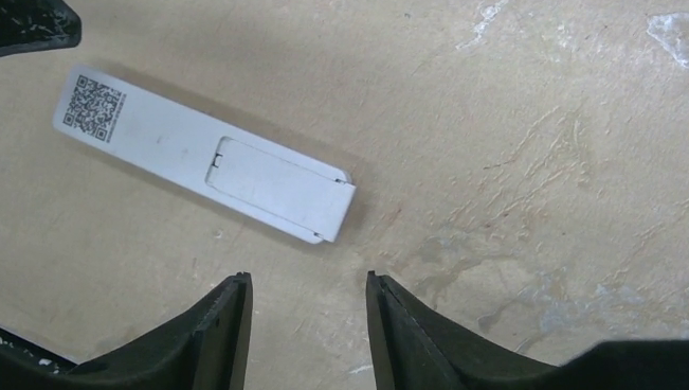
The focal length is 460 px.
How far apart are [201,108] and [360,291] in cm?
12.1

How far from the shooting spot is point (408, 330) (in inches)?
4.04

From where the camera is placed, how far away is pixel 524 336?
0.211 metres

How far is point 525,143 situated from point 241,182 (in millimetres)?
128

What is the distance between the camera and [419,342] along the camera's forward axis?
0.091 meters

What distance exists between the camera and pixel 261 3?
22.5 centimetres

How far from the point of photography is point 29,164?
24.3 cm

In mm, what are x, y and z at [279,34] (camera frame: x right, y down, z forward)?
(-32, -79, 224)

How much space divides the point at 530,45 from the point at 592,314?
0.122 metres

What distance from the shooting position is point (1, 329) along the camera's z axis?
247 millimetres

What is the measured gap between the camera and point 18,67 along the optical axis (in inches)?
9.57

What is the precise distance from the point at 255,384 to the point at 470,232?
5.08 inches

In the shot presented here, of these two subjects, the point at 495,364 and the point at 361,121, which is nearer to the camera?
the point at 495,364

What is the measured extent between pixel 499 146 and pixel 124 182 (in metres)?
0.188

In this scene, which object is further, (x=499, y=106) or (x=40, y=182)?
(x=40, y=182)

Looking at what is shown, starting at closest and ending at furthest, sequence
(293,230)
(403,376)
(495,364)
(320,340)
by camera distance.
1. (495,364)
2. (403,376)
3. (293,230)
4. (320,340)

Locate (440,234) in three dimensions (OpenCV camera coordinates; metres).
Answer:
(0.044, 0.018, 0.215)

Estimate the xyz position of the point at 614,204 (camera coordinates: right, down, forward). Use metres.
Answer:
(0.117, 0.004, 0.206)

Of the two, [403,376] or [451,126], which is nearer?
[403,376]

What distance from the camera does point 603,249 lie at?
8.13 inches

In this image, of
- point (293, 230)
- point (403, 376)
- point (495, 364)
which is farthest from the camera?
point (293, 230)

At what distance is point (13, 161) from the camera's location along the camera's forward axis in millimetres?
244

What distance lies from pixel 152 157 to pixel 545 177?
7.05 inches
